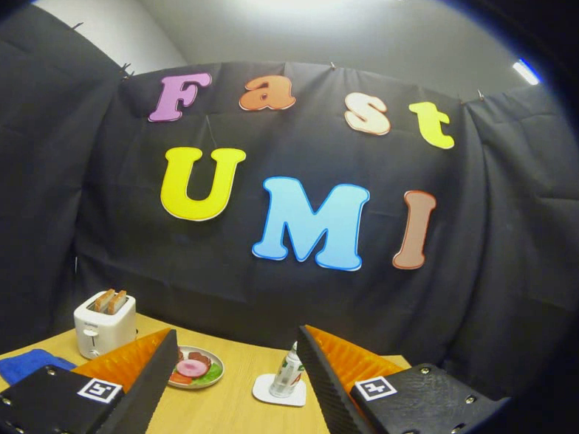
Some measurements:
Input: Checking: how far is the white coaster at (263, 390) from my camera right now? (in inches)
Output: 17.9
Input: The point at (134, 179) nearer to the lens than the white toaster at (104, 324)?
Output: No.
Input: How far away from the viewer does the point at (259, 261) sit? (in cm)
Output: 78.6
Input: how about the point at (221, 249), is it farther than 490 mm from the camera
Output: Yes.
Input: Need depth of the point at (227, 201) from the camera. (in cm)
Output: 82.1
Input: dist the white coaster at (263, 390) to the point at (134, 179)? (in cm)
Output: 98.7
